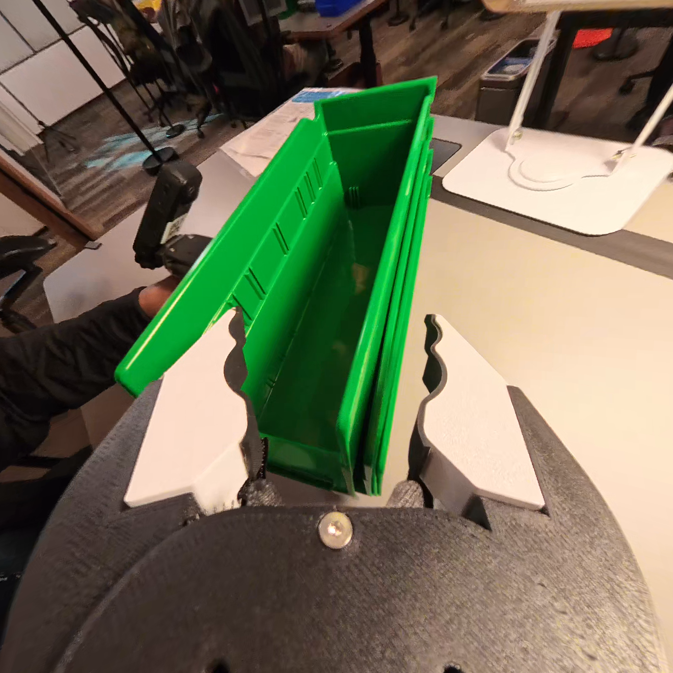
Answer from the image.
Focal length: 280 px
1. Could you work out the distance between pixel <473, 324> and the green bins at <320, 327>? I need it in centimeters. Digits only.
16.8
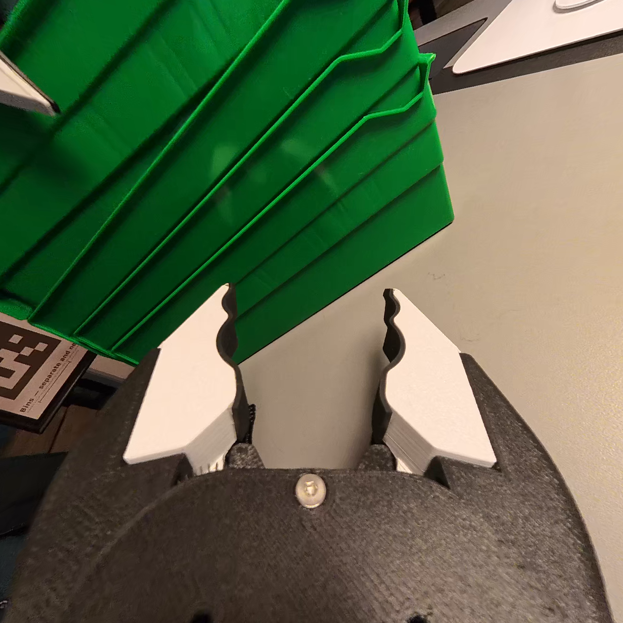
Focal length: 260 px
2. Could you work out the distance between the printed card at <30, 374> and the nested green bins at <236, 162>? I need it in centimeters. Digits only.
81.4
